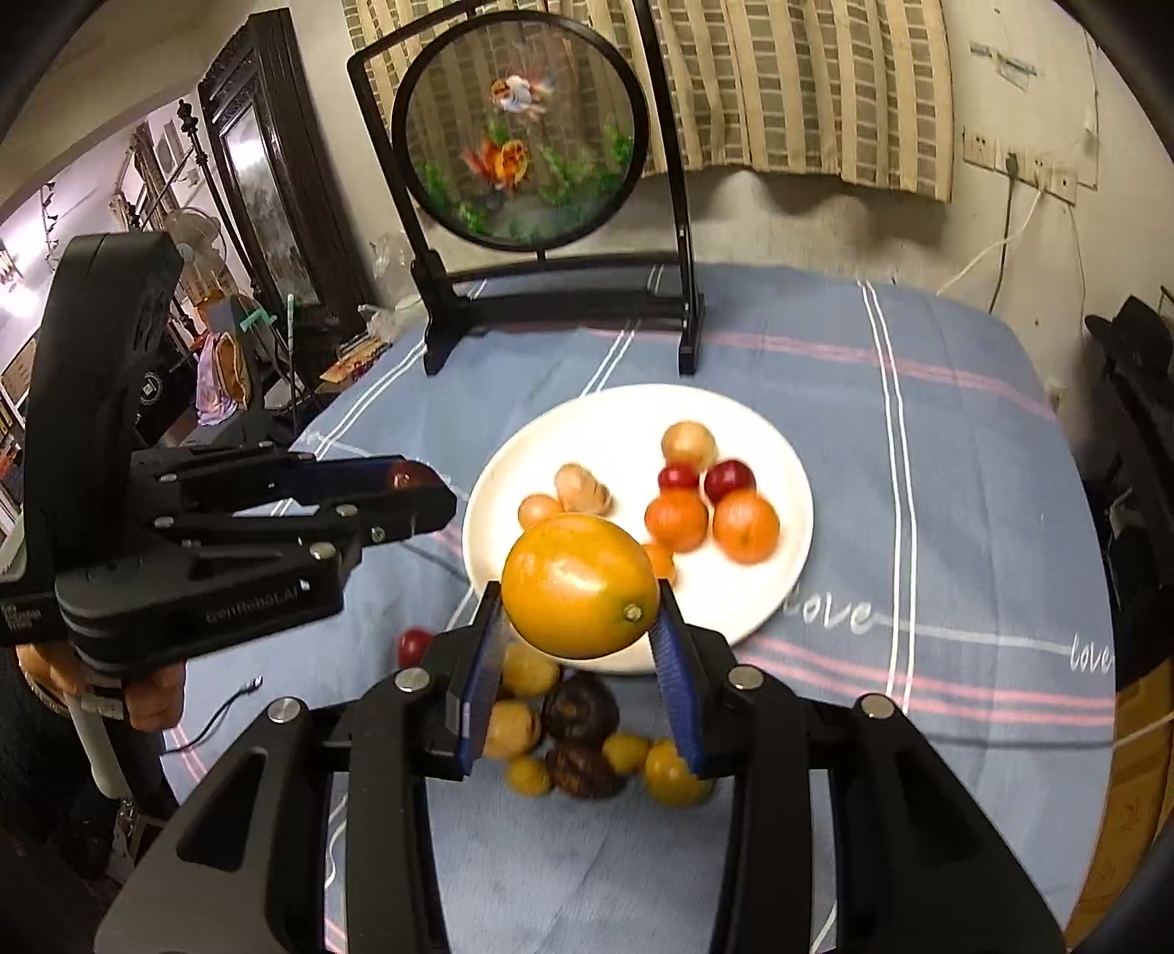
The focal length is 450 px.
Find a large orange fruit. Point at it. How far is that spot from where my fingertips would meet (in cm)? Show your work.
Where the fingertips would meet: at (585, 603), depth ≈ 12.9 cm
Large orange fruit: at (580, 591), depth ≈ 9.4 cm
Forward = object depth − fingertip depth = 9.4 − 12.9 = -3.5 cm
Right of the fingertips ≈ -0.1 cm
Down from the fingertips ≈ -1.3 cm
Total distance = √(forward² + right² + down²) = √((-3.5)² + (-0.1)² + (-1.3)²) = 3.7 cm
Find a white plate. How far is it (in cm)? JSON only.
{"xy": [609, 432], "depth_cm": 40.2}
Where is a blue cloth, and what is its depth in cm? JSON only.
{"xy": [952, 445], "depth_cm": 29.8}
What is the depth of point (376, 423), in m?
0.513
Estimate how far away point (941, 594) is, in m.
0.231
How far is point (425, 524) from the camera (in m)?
0.159
